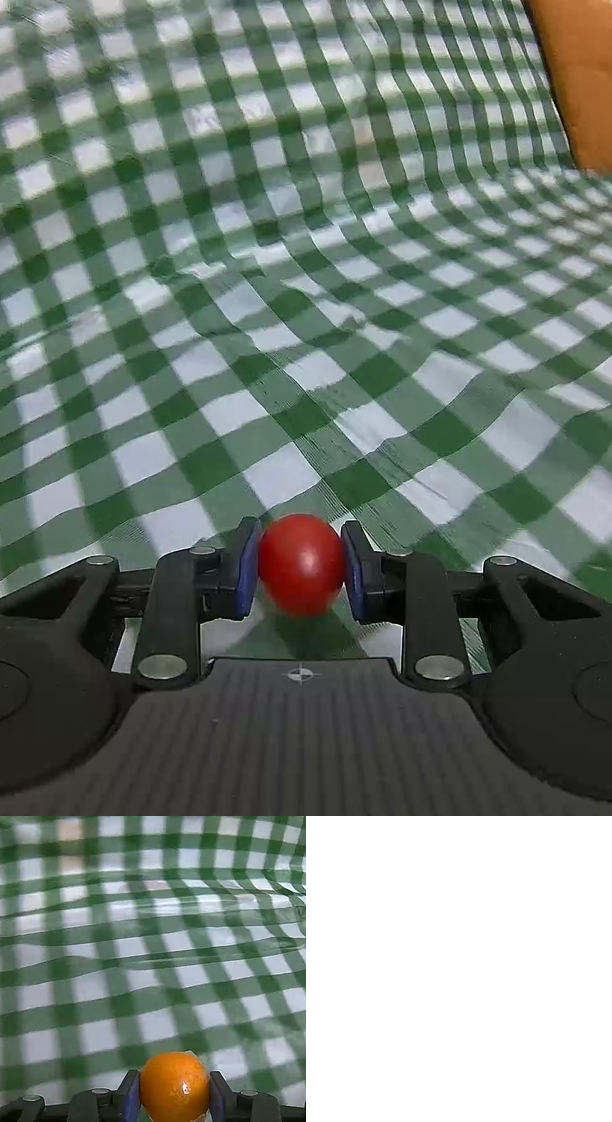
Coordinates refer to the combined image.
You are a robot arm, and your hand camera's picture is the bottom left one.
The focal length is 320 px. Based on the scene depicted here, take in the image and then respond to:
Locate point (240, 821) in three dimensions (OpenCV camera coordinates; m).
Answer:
(0.135, -0.242, 0.458)

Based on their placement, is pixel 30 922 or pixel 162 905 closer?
pixel 30 922

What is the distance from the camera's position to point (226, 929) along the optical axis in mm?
425

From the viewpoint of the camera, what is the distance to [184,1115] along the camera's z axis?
0.120 meters

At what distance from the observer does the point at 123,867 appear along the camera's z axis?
18.61 inches

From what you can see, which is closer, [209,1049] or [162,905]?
[209,1049]

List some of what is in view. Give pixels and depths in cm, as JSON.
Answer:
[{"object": "small orange fruit", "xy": [174, 1091], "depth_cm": 12.3}]

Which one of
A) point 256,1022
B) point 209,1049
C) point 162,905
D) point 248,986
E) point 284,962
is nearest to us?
point 209,1049

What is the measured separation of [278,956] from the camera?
1.330 ft

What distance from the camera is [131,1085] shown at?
0.386ft

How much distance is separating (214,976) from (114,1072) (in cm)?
16.5

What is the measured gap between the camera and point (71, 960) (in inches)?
14.26

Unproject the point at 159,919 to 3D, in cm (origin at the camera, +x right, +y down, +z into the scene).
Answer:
(0.8, -6.6, 41.9)

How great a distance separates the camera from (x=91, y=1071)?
283 millimetres

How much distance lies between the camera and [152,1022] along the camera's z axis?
0.322m

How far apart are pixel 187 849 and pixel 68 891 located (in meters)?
0.195

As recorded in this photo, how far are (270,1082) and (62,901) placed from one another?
13.79 inches
